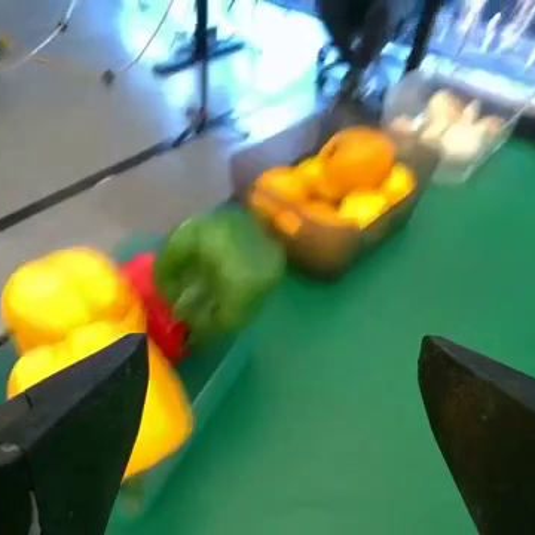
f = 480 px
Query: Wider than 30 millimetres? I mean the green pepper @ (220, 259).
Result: Yes.
